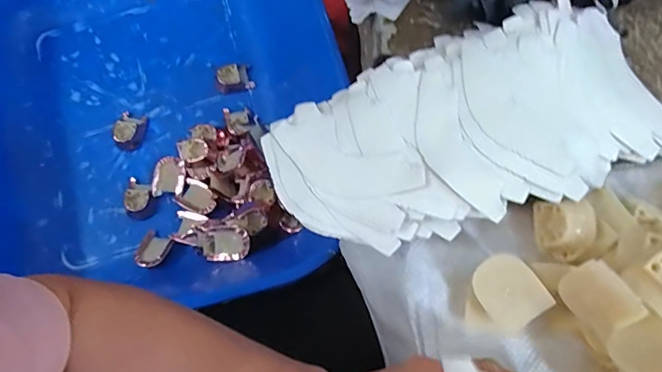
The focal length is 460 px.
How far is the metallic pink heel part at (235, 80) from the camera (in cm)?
65.2
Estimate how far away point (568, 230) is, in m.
0.30
